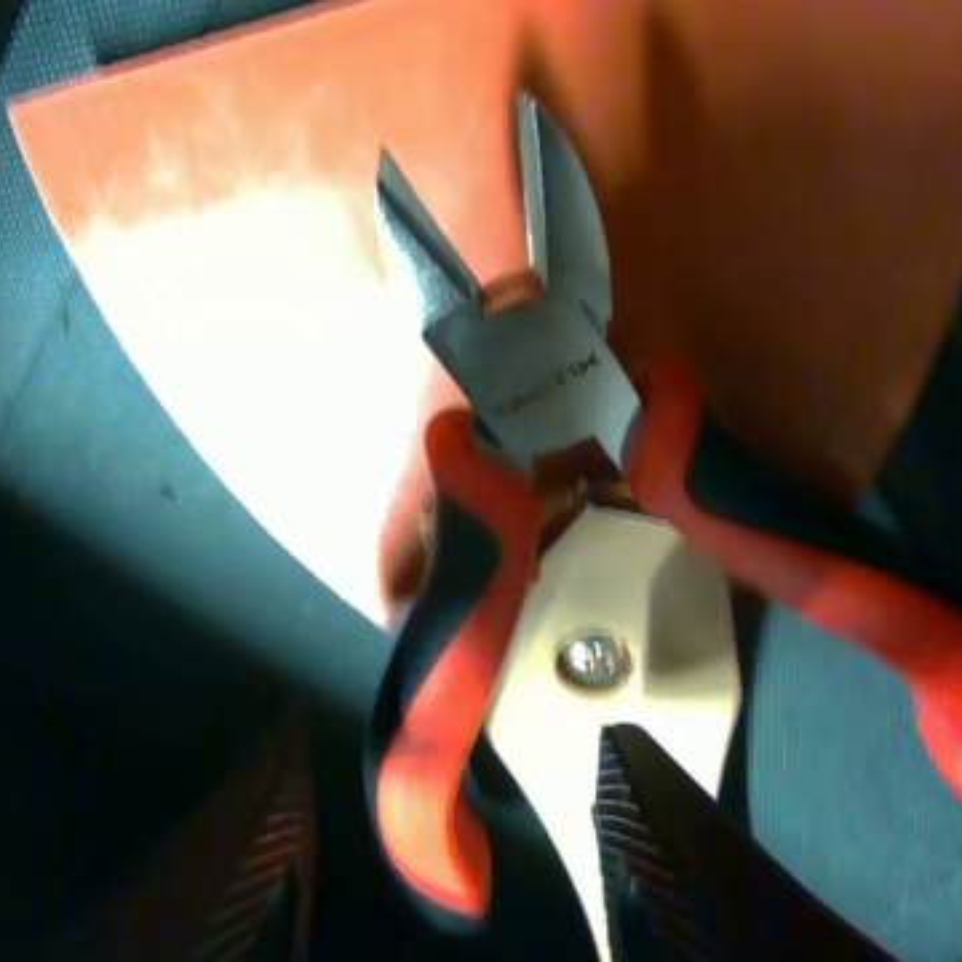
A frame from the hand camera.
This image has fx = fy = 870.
To face the pliers head-on, the hand should translate 1 cm right and 5 cm up.
The distance from the camera to the pliers is 9 cm.
The gripper-frame move from the fingertips to the orange sheet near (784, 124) is 3 cm right, 7 cm up and 2 cm forward.
